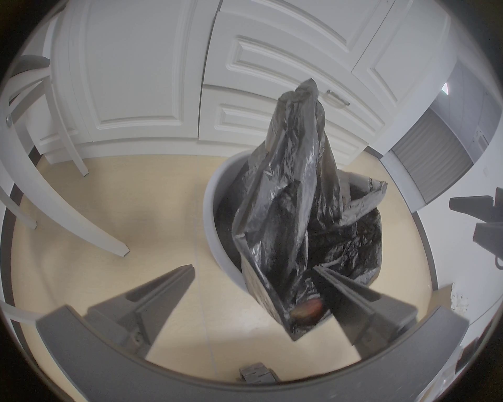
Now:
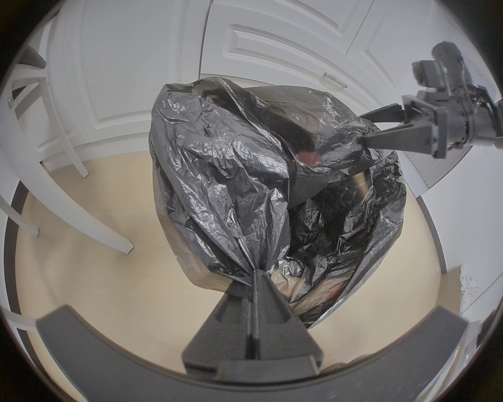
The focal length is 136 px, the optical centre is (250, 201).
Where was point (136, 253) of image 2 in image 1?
[131, 257]
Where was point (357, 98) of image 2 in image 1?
[359, 115]
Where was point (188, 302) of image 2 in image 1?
[178, 307]
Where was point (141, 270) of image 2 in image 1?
[136, 273]
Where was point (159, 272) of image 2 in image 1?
[152, 276]
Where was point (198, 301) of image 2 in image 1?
[188, 306]
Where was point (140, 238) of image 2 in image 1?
[136, 242]
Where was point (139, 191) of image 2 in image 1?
[137, 196]
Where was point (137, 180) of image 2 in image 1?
[136, 184]
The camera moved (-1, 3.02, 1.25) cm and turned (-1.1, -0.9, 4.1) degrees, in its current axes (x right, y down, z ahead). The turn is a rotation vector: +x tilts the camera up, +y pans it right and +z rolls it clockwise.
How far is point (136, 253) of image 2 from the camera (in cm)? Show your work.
In image 1: (131, 257)
Lens distortion: too large to triangulate
Depth by eye ≈ 25.2 cm
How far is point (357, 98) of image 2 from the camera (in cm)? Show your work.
In image 1: (359, 115)
Lens distortion: too large to triangulate
Depth by eye ≈ 35.7 cm
